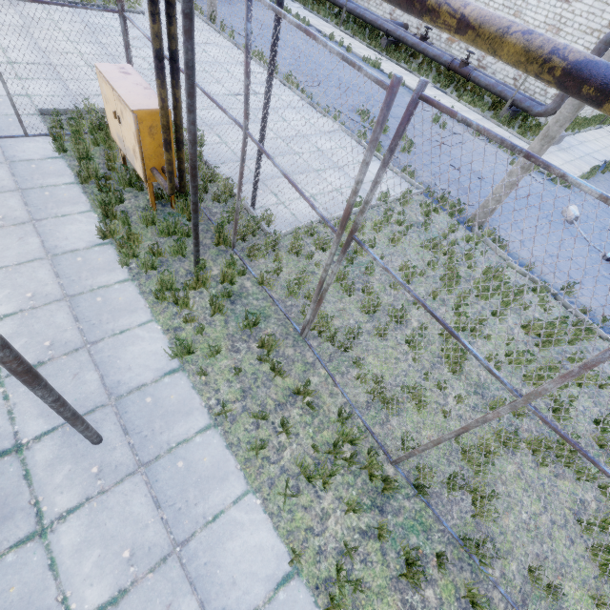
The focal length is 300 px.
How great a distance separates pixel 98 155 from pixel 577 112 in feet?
37.0

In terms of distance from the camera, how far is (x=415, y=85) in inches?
733

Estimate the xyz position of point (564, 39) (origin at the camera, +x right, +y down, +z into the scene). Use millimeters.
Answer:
(16087, -16441, 18891)

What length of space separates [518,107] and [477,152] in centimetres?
828

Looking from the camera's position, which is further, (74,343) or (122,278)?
(122,278)

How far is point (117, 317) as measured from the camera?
491 cm

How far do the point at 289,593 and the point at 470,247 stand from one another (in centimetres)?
888

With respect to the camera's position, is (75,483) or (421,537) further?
(421,537)

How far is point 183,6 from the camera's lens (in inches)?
119

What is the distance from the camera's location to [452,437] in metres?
3.54

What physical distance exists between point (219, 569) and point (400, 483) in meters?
2.60

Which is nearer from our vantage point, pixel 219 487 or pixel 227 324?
pixel 219 487

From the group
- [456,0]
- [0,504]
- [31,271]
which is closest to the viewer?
[456,0]

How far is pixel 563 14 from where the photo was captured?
730 inches

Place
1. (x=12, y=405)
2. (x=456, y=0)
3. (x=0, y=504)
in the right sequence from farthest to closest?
(x=12, y=405), (x=0, y=504), (x=456, y=0)

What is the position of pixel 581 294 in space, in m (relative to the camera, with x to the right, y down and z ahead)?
(8.04, -0.32, 8.85)

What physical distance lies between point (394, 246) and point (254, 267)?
3.80 metres

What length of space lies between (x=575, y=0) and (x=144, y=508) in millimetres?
30692

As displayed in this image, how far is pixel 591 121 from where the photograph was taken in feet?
77.3

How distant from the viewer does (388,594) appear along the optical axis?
3.66 metres

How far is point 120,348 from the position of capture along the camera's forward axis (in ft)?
15.2

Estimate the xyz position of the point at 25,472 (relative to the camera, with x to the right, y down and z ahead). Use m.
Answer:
(-3.22, 1.92, 3.51)

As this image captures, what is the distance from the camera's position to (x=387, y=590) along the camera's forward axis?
3678mm
